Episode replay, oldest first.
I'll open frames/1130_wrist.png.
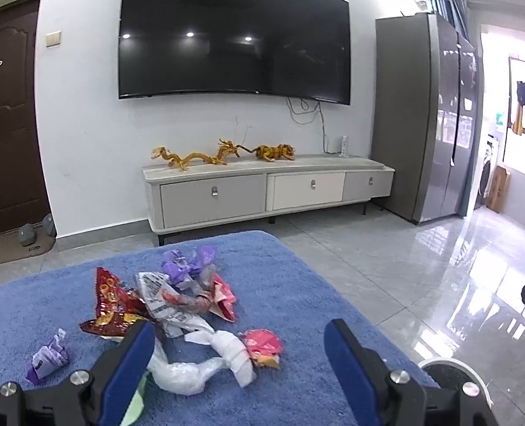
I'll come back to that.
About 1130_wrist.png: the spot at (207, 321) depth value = 319 millimetres
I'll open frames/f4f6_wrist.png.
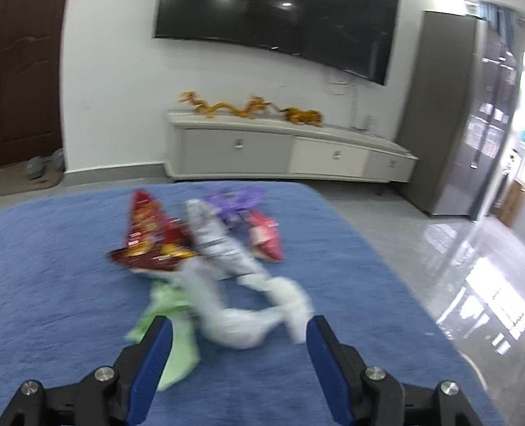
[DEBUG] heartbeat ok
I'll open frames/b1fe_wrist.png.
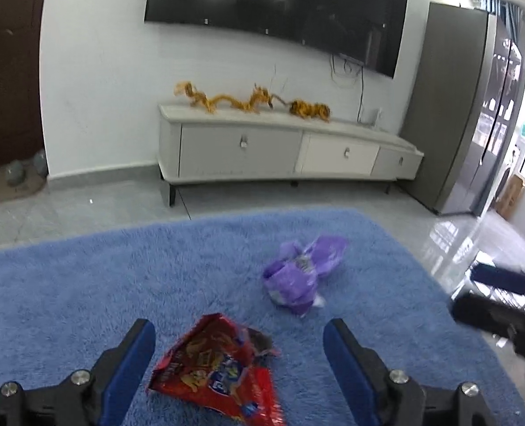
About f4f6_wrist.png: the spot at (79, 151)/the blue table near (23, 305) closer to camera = the blue table near (23, 305)
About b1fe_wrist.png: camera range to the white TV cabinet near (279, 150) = 1284 millimetres
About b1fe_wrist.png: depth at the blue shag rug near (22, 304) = 153 millimetres
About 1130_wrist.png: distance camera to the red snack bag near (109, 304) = 286 millimetres
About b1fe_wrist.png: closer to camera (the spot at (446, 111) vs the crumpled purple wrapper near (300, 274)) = the crumpled purple wrapper near (300, 274)
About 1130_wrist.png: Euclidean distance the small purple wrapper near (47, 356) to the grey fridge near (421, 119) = 2311 millimetres
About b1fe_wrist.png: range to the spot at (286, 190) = 1548 millimetres
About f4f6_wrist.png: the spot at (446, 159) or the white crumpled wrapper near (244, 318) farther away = the spot at (446, 159)
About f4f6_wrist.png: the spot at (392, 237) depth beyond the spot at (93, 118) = 278 millimetres
